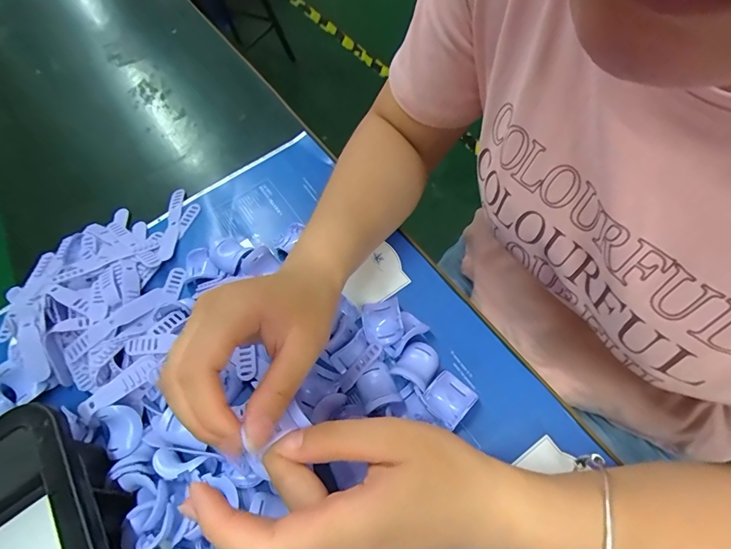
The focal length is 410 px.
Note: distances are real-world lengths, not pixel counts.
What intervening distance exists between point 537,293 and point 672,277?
195mm

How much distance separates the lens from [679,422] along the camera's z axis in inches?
13.61

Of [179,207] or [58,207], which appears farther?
[58,207]

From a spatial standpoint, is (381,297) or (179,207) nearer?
(381,297)

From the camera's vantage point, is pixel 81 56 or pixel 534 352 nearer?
pixel 534 352

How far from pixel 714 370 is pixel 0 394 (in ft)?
1.603

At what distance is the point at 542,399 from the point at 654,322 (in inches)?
4.62

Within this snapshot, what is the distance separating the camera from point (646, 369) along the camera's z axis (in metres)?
0.229

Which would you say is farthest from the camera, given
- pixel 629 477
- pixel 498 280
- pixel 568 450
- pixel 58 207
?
pixel 58 207

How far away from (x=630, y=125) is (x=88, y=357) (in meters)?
0.405

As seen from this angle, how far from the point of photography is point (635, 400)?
13.52 inches

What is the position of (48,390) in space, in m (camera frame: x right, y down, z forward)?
(-0.260, 0.095, 0.337)

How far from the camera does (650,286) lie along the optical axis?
0.207 meters

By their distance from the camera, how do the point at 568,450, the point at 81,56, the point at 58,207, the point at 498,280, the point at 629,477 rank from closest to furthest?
the point at 629,477, the point at 568,450, the point at 498,280, the point at 81,56, the point at 58,207

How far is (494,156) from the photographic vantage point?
271 mm

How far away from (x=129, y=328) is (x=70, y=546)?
17.0cm

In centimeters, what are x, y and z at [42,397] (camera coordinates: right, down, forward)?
(-26.2, 10.0, 33.4)

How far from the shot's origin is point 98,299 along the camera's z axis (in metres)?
0.359

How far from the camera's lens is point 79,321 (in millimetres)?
346

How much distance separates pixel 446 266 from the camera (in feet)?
1.686

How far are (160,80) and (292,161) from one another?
10.23 inches

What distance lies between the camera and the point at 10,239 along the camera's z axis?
4.096 feet

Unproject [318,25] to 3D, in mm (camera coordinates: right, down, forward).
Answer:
(-249, -1312, 2170)
